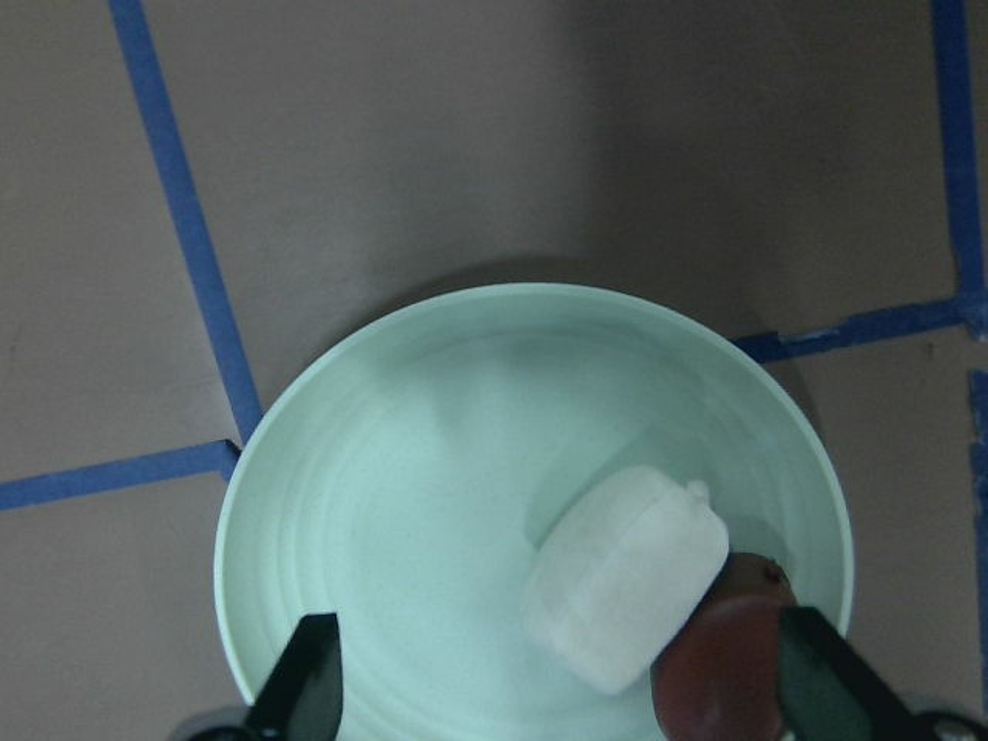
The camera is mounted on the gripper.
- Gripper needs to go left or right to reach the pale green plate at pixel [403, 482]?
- Left, as far as I can tell.
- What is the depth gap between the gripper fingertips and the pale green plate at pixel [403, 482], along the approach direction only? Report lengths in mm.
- 80 mm from the fingertips.
